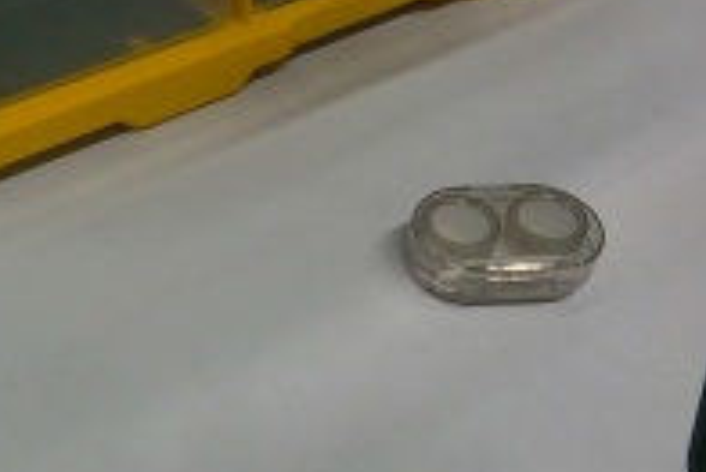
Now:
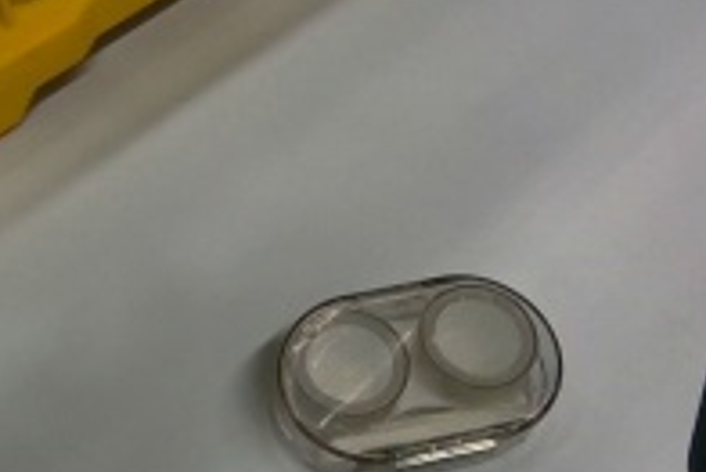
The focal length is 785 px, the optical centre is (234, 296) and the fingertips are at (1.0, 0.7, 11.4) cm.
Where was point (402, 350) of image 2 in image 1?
[495, 220]
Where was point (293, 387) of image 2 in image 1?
[416, 235]
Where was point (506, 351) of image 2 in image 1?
[566, 226]
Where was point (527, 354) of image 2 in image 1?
[581, 229]
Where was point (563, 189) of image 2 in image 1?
[615, 165]
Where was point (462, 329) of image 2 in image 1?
[537, 214]
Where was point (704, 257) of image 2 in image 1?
out of view
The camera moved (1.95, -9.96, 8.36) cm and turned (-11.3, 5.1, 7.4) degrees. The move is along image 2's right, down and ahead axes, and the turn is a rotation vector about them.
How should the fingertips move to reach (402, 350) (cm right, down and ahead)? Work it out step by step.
In image 1: (495, 220)
Lens distortion: small
Corrected for the turn = (495, 220) rotated by (11.3, -5.1, -7.4) degrees = (407, 33)
Shift in y = 33 - 350 = -317 px
Pixels from centre = 33 - 296 = -263 px
Depth = (focal length × move down - pixels from centre × move ahead) / shift = (785 × (-9.96) - (-263) × 8.36) / (-317) = (-7818.6 - (-2198.68)) / (-317) = -5619.92 / (-317) = 17.7 cm
Right of the camera = (x - centre x) × depth / focal length = (402 - 234) × 17.7 / 785 = 3.8 cm
Down from the camera = (y - centre y) × depth / focal length = (350 - 296) × 17.7 / 785 = 1.2 cm
Offset = (right, down, depth) - fingertips = (3.8, 1.2, 17.7) - (1.0, 0.7, 11.4) = (2.8, 0.5, 6.3) cm
If I closed now, would that point be between the fingertips? no
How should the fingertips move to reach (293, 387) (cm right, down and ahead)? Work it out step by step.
In image 1: (416, 235)
Lens distortion: small
Corrected for the turn = (416, 235) rotated by (11.3, -5.1, -7.4) degrees = (329, 58)
Shift in y = 58 - 387 = -329 px
Pixels from centre = 58 - 296 = -238 px
Depth = (focal length × move down - pixels from centre × move ahead) / shift = (785 × (-9.96) - (-238) × 8.36) / (-329) = (-7818.6 - (-1989.68)) / (-329) = -5828.92 / (-329) = 17.7 cm
Right of the camera = (x - centre x) × depth / focal length = (293 - 234) × 17.7 / 785 = 1.3 cm
Down from the camera = (y - centre y) × depth / focal length = (387 - 296) × 17.7 / 785 = 2.1 cm
Offset = (right, down, depth) - fingertips = (1.3, 2.1, 17.7) - (1.0, 0.7, 11.4) = (0.3, 1.4, 6.3) cm
If I closed now, would that point be between the fingertips? no
